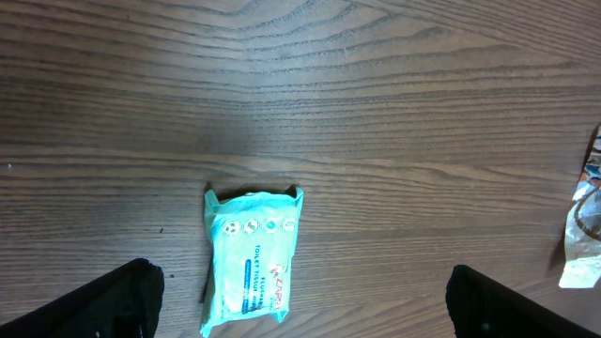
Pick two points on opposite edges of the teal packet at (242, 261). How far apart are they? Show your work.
True span ~ 6.3 cm
Edges: (212, 261), (290, 263)
Span in the image = sqrt((290 - 212)**2 + (263 - 261)**2) = 78 px
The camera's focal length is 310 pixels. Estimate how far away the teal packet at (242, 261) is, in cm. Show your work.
Depth = focal length * true span / span in the image = 310 * 6.3 / 78 = 25.0 cm
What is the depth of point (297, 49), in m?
0.22
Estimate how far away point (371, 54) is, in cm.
24.4
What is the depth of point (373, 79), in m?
0.25
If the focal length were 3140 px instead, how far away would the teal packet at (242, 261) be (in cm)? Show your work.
Depth = focal length * true span / span in the image = 3140 * 6.3 / 78 = 253.6 cm
